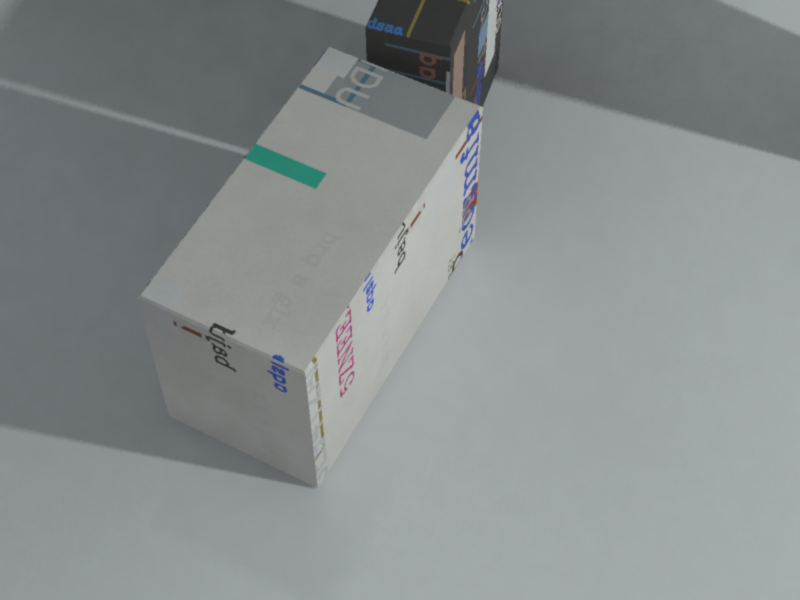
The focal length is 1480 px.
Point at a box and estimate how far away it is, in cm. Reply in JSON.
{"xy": [316, 263], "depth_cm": 46.7}
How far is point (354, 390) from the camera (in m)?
0.500
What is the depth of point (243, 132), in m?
0.597
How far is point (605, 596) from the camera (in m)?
0.485
